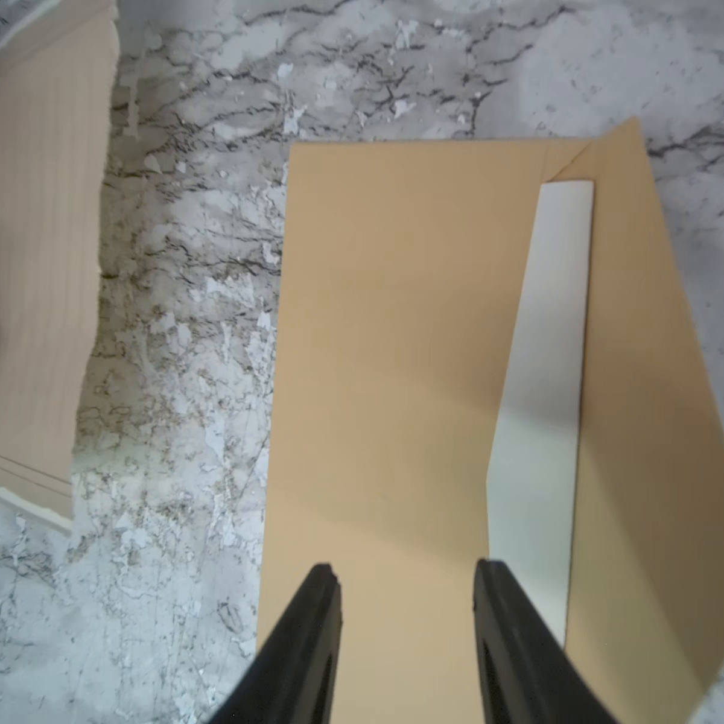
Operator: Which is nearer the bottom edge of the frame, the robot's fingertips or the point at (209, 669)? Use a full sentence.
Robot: The point at (209, 669) is nearer the bottom of the frame than the robot's fingertips.
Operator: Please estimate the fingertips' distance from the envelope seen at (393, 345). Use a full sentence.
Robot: Distance from the claw tips to the envelope seen at (393, 345) is estimated at 2.8 inches.
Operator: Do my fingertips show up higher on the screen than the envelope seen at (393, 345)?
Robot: No.
